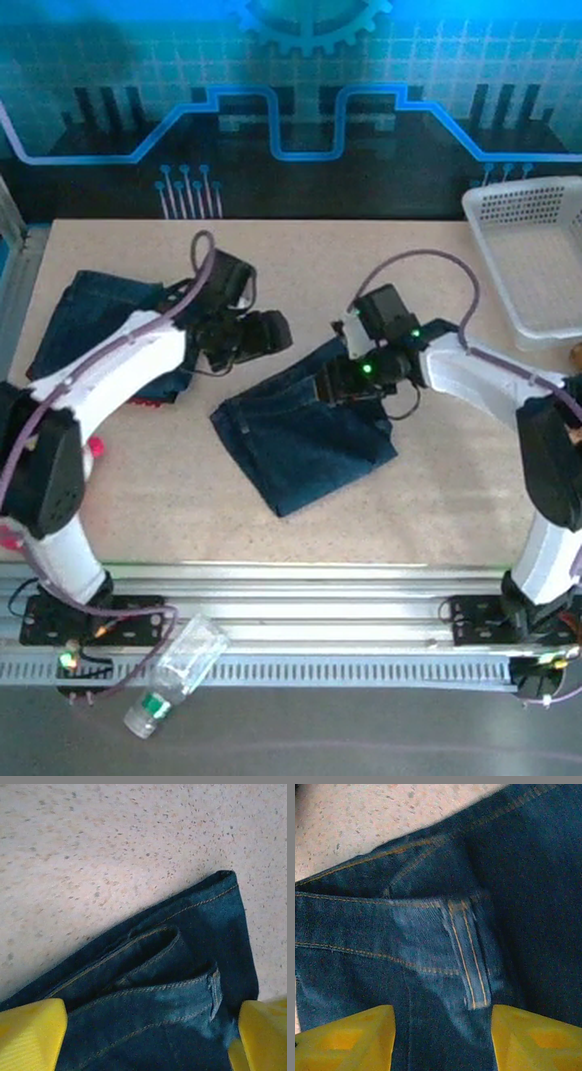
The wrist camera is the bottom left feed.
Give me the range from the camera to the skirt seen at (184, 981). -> roughly 0.188 m
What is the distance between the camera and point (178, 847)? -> roughly 0.234 m
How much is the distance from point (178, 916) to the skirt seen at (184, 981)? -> roughly 0.063 m
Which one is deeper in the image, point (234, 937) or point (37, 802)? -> point (234, 937)
